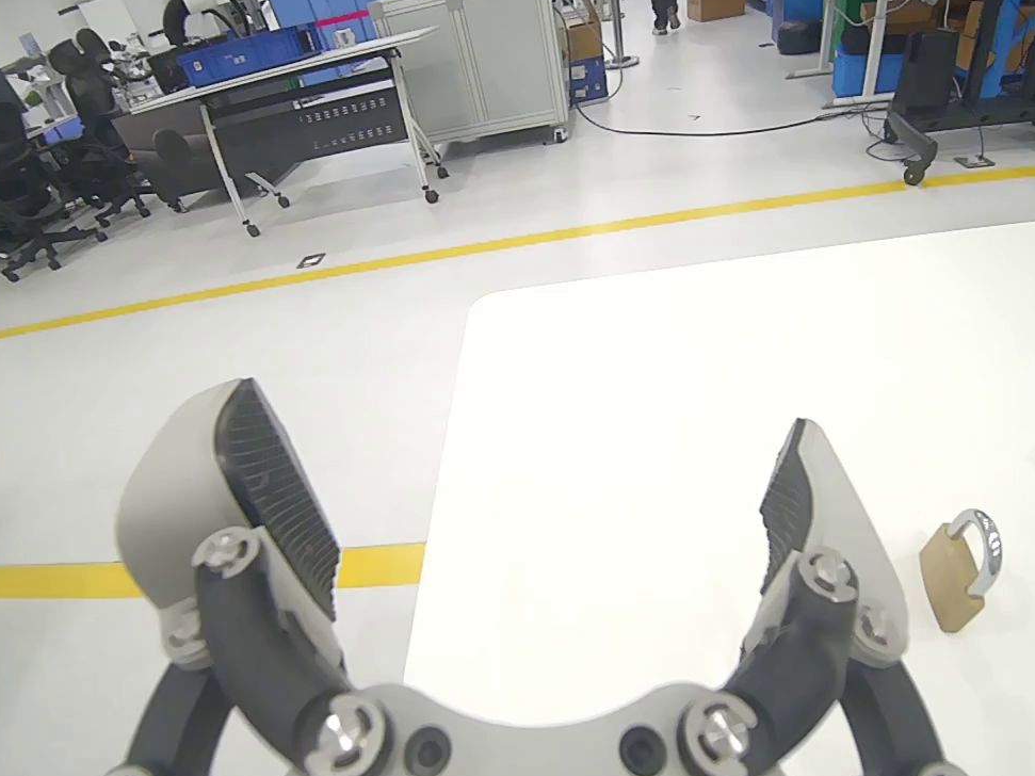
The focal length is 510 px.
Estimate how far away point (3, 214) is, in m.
2.814
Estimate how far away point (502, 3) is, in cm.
257.3
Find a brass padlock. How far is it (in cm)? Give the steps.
Position in the image: (954, 581)
Edges: (950, 524), (979, 612)
Size in pixels = √((979 - 950)² + (612 - 524)²) = 93 px
True size ≈ 4.2 cm
Distance = focal length · true size / size in pixels = 510 · 4.2 / 93 = 23.0 cm
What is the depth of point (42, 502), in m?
1.494
